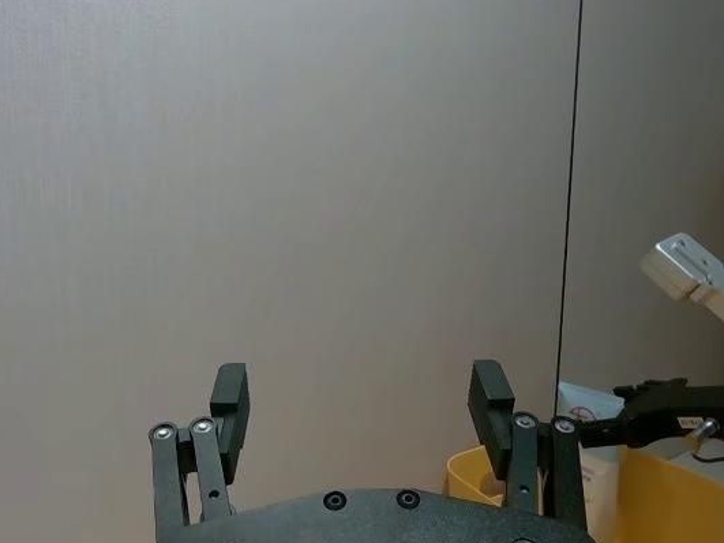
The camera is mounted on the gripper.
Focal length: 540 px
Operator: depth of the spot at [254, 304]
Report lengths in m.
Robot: 0.393 m.
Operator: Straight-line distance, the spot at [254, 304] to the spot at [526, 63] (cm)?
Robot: 35.6 cm.
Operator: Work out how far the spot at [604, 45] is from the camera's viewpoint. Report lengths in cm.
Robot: 59.3 cm.
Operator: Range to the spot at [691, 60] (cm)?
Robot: 69.8 cm.
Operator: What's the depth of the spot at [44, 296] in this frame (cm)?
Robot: 31.3 cm.
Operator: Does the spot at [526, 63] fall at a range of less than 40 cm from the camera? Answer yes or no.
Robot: No.
